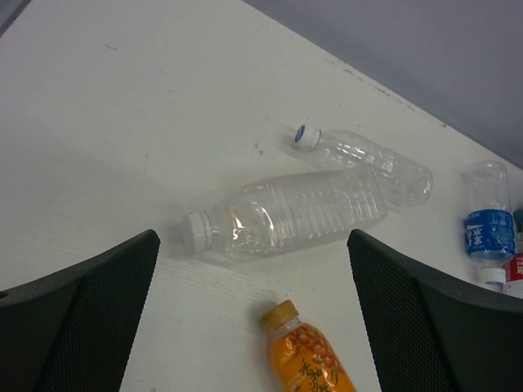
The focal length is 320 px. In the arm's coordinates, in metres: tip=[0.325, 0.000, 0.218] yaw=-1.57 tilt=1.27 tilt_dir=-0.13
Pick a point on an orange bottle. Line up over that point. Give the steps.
Orange bottle: pixel (306, 363)
Spot straight below the gripper: (174, 295)
Offset right in the image ≈ 0.119 m
Offset up in the image ≈ -0.062 m
Image right, in the arm's axes = (cos(yaw), sin(yaw)) = (cos(-1.57), sin(-1.57)) = (0.001, -1.000)
Image up, in the arm's axes = (-sin(yaw), cos(yaw)) = (1.000, 0.001)
Move = offset right × image right + offset up × image up = 0.119 × (0.001, -1.000) + (-0.062) × (1.000, 0.001) = (-0.062, -0.119) m
Goal = tip + move = (0.325, 0.000) + (-0.062, -0.119) = (0.263, -0.119) m
Distance to move = √((-0.062)² + (-0.119)²) = 0.134 m
Lined up already (within 0.02 m)? 0.134 ≥ 0.02, so no
